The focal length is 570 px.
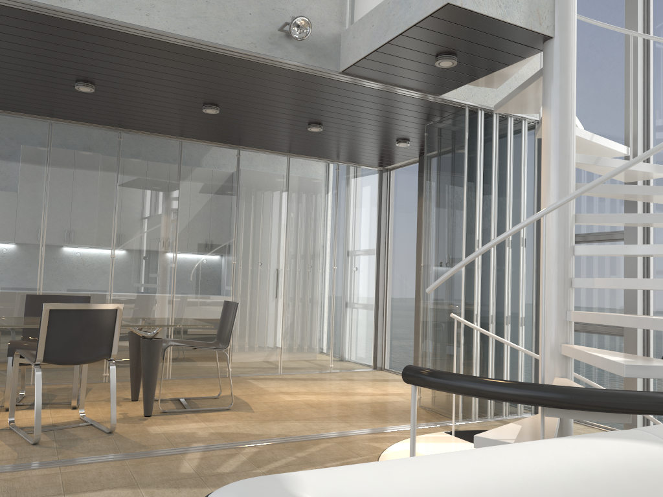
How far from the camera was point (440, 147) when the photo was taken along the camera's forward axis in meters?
5.26

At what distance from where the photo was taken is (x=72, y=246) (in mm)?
5924

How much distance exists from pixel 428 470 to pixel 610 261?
161 inches

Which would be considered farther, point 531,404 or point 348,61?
point 348,61

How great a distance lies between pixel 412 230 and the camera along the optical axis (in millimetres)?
7233

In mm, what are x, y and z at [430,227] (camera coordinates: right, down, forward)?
(920, -196, 5348)

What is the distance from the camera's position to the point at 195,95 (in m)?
4.95

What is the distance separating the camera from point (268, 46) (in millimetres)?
4040

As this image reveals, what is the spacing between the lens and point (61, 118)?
5.84 metres

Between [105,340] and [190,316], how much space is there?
7.93 feet

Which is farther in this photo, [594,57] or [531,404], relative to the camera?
[594,57]

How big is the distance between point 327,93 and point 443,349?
242cm

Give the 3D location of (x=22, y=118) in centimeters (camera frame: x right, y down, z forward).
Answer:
(-310, -131, 576)

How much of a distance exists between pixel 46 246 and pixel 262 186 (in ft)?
8.02

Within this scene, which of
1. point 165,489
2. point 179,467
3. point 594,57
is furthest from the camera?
point 594,57

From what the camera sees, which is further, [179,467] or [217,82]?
[217,82]

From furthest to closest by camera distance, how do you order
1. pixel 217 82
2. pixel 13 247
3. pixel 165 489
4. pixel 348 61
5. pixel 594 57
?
1. pixel 13 247
2. pixel 594 57
3. pixel 217 82
4. pixel 348 61
5. pixel 165 489

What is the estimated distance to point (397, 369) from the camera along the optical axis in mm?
7333

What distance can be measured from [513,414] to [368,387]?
1.66 m

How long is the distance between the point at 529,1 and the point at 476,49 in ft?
1.42

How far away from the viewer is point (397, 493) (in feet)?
3.81

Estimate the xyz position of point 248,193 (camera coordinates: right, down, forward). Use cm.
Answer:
(-98, -66, 682)

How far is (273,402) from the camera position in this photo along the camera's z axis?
530cm
